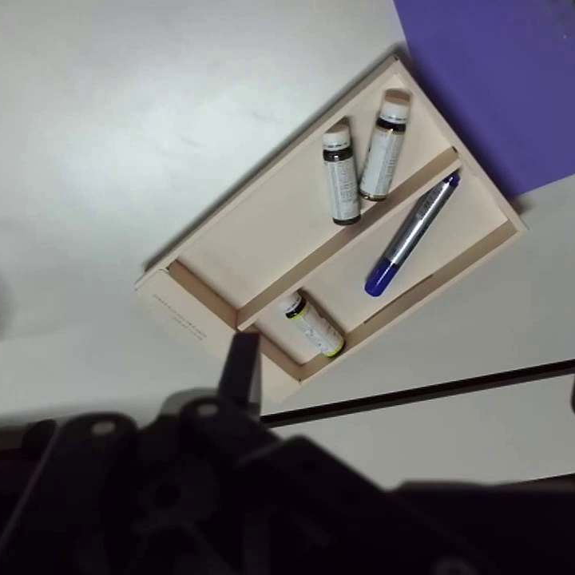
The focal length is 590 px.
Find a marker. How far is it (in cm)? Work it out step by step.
Position in the image: (412, 234)
Edges: (367, 293), (452, 172)
Span in pixels = √((452 − 367)² + (293 − 172)²) = 148 px
Physical span ≈ 12.6 cm
Distance = focal length × physical span ÷ span in pixels = 590 × 12.6 ÷ 148 = 50.2 cm
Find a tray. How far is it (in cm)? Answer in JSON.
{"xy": [249, 249], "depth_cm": 51.2}
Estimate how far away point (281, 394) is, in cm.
57.2
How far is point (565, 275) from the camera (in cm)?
53.9
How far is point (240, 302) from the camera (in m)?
0.541
